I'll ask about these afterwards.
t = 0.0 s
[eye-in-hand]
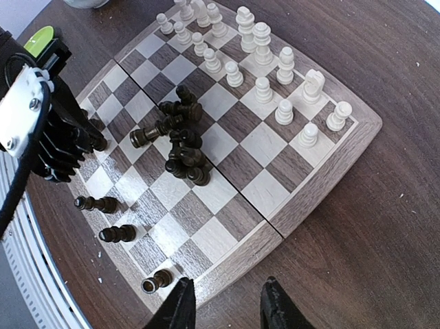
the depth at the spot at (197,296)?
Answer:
Its depth is about 0.182 m.
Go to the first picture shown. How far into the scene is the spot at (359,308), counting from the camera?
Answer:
The depth is 0.172 m.
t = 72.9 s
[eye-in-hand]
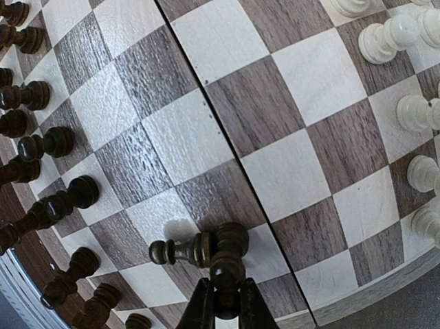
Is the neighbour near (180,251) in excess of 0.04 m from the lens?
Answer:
yes
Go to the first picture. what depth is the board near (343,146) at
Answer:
It's 0.185 m away.
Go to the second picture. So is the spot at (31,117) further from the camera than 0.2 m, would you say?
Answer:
no
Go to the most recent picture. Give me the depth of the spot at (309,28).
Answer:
0.075 m from the camera.
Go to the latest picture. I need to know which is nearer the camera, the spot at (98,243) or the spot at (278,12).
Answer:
The spot at (278,12) is in front.
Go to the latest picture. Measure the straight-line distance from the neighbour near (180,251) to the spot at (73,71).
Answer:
Roughly 0.096 m in a straight line.
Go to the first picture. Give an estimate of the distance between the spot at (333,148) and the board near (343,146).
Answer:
Somewhere around 0.011 m.
